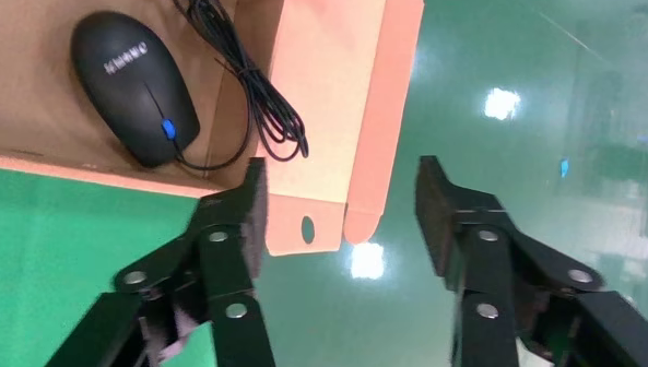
depth at the spot at pixel (x=381, y=134) = 49.9 cm
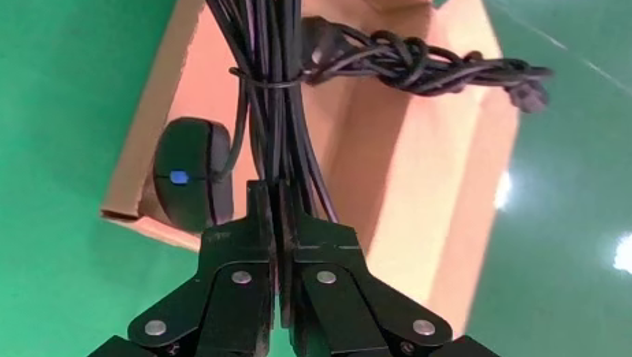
depth at the spot at pixel (x=18, y=245) = 34.4 cm
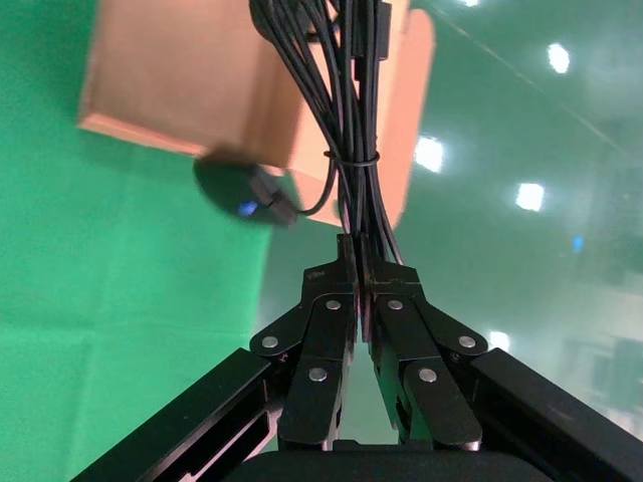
depth at the spot at pixel (x=556, y=453) = 7.9 cm
